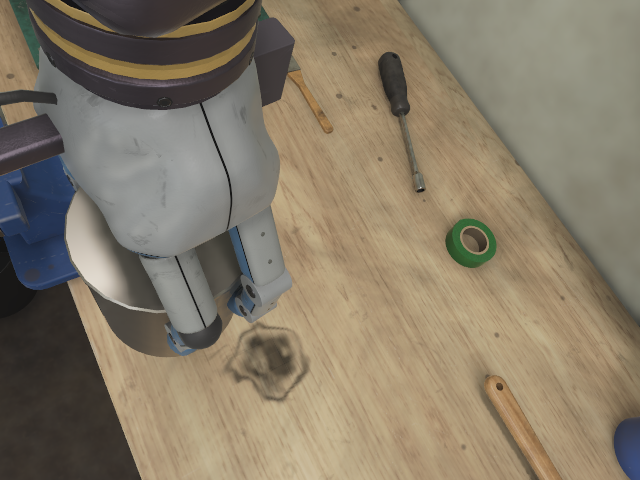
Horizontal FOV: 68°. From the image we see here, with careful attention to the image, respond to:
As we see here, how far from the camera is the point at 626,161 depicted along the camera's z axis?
581mm

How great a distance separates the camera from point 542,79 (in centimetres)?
63.8

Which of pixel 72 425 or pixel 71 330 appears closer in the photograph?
pixel 72 425

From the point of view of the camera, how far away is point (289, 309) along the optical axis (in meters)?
0.533

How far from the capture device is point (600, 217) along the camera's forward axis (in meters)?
0.636

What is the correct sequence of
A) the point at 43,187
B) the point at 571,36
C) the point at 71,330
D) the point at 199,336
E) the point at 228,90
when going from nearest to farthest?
the point at 228,90 → the point at 199,336 → the point at 43,187 → the point at 571,36 → the point at 71,330

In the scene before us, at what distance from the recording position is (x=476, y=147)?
27.90 inches

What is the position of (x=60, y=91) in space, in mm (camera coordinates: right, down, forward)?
(-73, -42, 134)

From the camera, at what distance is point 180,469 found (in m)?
0.442

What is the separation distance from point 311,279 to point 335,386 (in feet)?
0.401

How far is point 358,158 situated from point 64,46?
54.9 cm

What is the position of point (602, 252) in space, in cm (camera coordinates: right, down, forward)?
(38.6, 1.7, 65.2)

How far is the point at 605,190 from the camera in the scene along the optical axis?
617mm

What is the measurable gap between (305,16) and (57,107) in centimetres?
67.8

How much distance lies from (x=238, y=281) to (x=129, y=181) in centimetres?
11.6

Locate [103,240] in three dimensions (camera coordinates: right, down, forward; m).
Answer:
(-0.104, 0.000, 0.229)

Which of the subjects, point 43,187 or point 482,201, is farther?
point 482,201

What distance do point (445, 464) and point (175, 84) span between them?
498 millimetres

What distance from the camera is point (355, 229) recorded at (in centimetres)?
59.8

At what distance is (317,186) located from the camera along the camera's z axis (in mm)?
612

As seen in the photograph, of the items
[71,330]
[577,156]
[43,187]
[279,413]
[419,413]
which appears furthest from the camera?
[71,330]

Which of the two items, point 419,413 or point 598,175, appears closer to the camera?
point 419,413

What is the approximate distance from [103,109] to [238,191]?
0.045m
